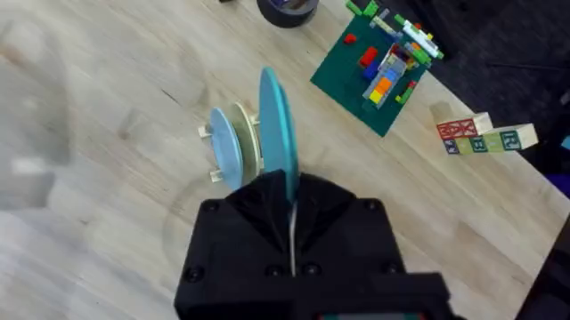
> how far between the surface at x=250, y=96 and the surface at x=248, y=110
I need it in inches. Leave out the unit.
0.9
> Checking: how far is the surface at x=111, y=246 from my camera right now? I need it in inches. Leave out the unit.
17.8
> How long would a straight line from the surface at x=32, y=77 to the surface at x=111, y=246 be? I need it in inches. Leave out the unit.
10.0
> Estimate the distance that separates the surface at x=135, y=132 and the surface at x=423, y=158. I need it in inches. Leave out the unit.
18.7
